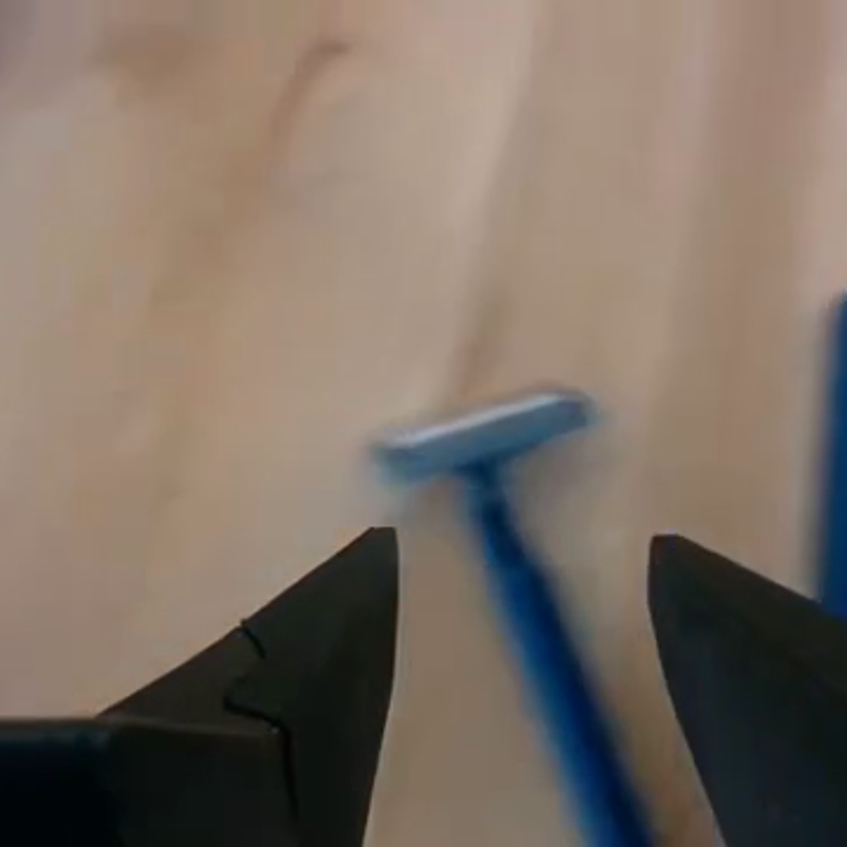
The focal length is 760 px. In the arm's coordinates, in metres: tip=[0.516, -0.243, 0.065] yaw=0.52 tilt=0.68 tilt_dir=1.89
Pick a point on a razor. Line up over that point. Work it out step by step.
Razor: pixel (507, 554)
Spot straight below the gripper: (476, 593)
Offset right in the image ~ 0.005 m
Offset up in the image ~ 0.007 m
Image right, in the arm's axes = (cos(yaw), sin(yaw)) = (cos(0.52), sin(0.52)) = (0.868, 0.497)
Image up, in the arm's axes = (-sin(yaw), cos(yaw)) = (-0.497, 0.868)
Move = offset right * image right + offset up * image up = 0.005 * (0.868, 0.497) + 0.007 * (-0.497, 0.868) = (0.001, 0.009) m
New position = tip + move = (0.516, -0.243) + (0.001, 0.009) = (0.517, -0.234) m
Length of the move = sqrt(0.001**2 + 0.009**2) = 0.009 m
Lined up to begin with (within 0.02 m)? 0.009 < 0.02, so yes
